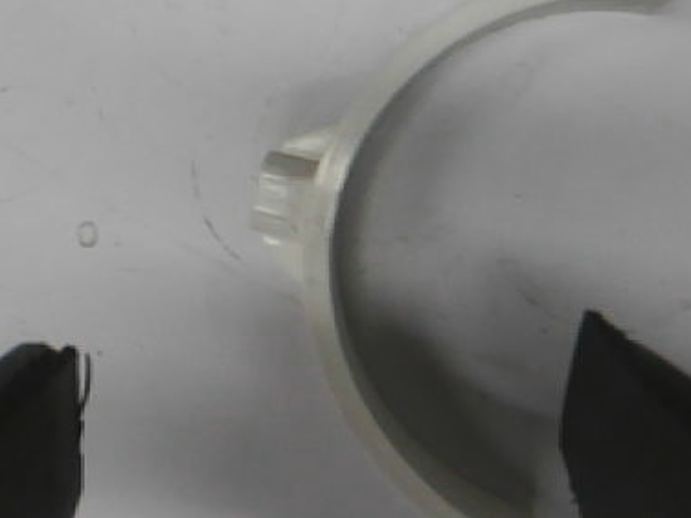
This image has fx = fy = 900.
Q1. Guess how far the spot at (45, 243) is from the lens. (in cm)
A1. 20.4 cm

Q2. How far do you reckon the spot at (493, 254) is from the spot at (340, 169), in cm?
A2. 4.0 cm

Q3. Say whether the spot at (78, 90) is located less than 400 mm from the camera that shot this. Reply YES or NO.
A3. YES

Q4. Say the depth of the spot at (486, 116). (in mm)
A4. 194 mm

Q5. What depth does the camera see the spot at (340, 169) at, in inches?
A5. 7.2 in

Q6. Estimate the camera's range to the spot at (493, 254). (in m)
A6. 0.197 m

